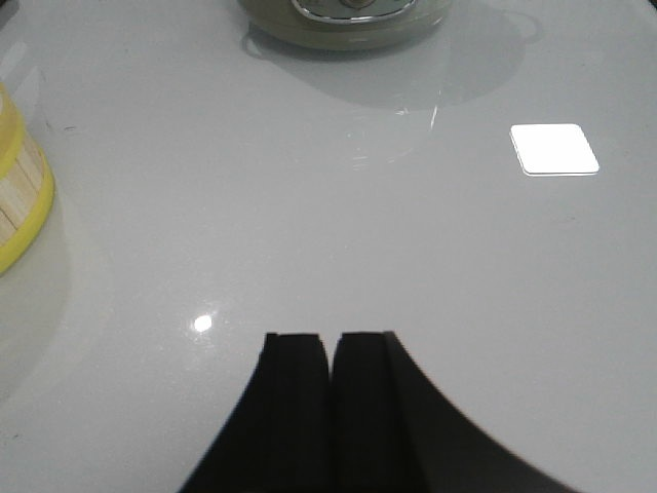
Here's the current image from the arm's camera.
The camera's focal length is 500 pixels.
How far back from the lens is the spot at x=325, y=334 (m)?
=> The spot at x=325, y=334 sits about 0.319 metres away.
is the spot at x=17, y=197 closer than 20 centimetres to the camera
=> No
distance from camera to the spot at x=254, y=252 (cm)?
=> Approximately 36.5 centimetres.
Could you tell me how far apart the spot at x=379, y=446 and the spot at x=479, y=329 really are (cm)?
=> They're about 25.4 centimetres apart.
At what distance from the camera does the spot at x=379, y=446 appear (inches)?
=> It's about 3.2 inches away.
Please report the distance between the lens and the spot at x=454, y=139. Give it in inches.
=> I'd say 17.5 inches.
